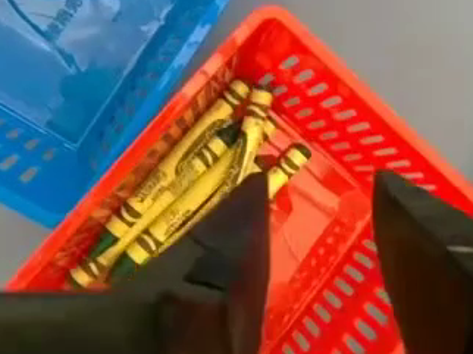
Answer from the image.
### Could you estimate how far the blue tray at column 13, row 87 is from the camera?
It's about 180 mm away.

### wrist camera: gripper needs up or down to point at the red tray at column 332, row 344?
Shift down.

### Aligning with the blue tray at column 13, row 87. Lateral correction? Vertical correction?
It needs 110 mm left and 4 mm up.

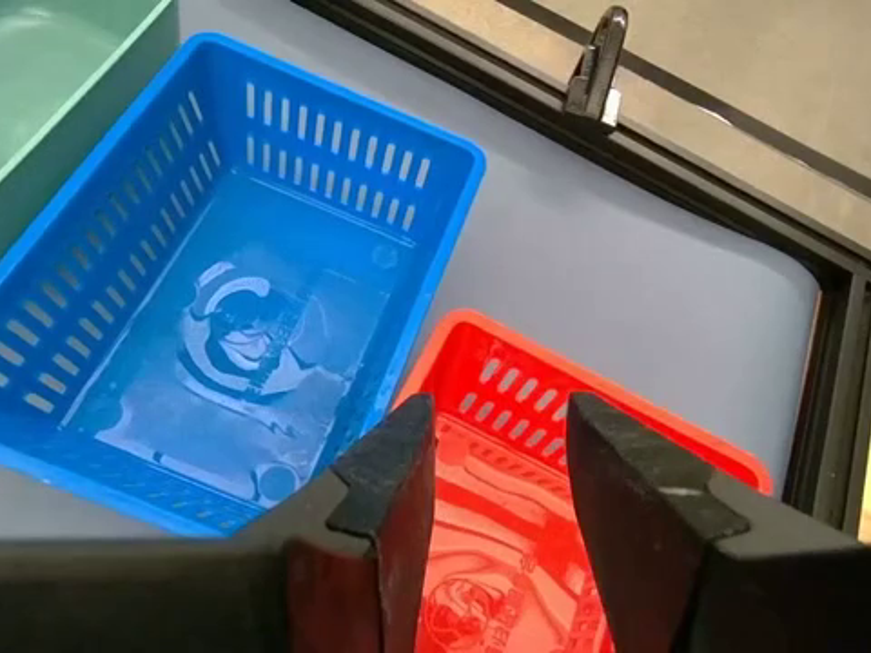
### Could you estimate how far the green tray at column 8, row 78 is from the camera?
It's about 243 mm away.

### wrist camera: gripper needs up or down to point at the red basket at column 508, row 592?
Shift down.

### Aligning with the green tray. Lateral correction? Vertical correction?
It needs 194 mm left and 66 mm up.

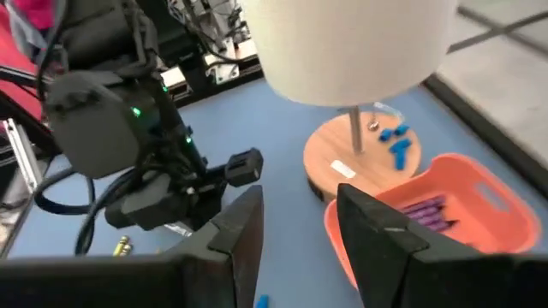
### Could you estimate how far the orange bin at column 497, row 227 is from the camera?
It's about 254 mm away.

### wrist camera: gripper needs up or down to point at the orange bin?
Shift down.

